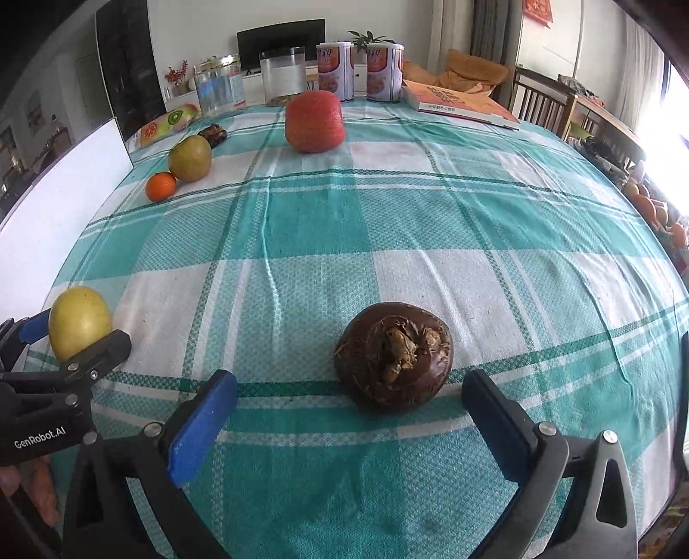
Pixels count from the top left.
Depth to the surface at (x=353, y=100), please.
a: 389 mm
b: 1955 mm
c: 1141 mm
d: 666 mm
a
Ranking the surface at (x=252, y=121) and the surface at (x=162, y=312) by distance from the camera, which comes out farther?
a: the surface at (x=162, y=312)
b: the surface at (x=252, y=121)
b
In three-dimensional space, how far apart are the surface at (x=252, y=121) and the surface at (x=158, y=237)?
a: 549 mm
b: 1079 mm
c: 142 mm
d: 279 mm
d
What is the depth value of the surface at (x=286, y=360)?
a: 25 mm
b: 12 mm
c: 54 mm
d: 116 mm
d
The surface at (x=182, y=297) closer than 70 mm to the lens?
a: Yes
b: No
b
